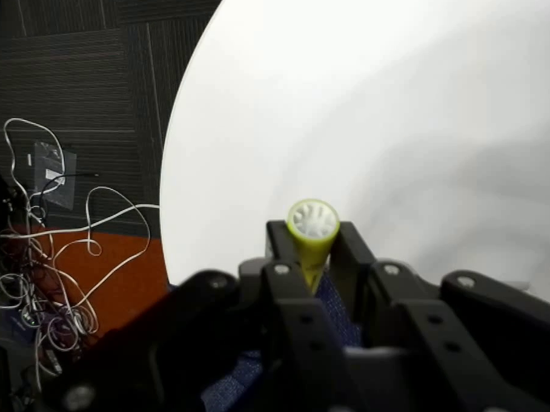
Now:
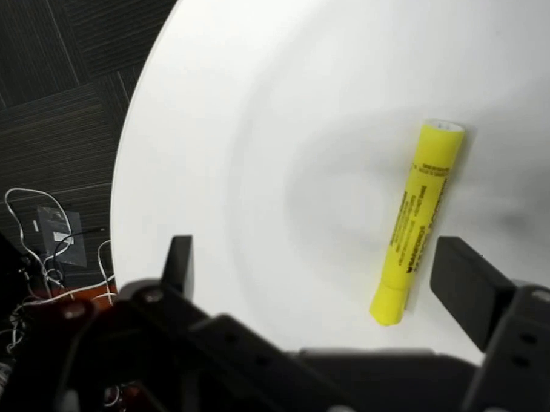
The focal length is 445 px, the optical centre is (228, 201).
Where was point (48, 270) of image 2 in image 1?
[32, 206]
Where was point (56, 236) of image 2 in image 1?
[48, 174]
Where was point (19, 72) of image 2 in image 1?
[48, 3]
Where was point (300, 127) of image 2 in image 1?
[371, 41]
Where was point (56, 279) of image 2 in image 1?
[38, 216]
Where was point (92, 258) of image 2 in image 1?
[79, 202]
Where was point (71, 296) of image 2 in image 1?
[49, 236]
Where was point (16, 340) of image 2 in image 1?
out of view
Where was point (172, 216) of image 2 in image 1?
[234, 109]
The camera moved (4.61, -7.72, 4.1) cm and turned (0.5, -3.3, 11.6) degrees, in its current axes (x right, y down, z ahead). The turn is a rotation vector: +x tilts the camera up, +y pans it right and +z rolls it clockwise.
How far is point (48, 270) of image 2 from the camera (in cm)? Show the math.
Match in image 1: (32, 206)
Lens distortion: small
With the camera's turn undone = (32, 206) rotated by (-0.5, 3.3, -11.6) degrees = (67, 246)
Shift in y = 246 - 270 = -24 px
Pixels from centre = 246 - 201 = 45 px
Depth = (focal length * move down - pixels from centre * move ahead) / shift = (445 * (-7.72) - 45 * 4.1) / (-24) = (-3435.4 - 184.5) / (-24) = -3619.9 / (-24) = 150.8 cm
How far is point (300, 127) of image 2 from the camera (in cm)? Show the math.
Match in image 1: (371, 41)
Lens distortion: small
With the camera's turn undone = (371, 41) rotated by (-0.5, 3.3, -11.6) degrees = (364, 14)
Shift in y = 14 - 127 = -113 px
Pixels from centre = 14 - 201 = -187 px
Depth = (focal length * move down - pixels from centre * move ahead) / shift = (445 * (-7.72) - (-187) * 4.1) / (-113) = (-3435.4 - (-766.7)) / (-113) = -2668.7 / (-113) = 23.6 cm
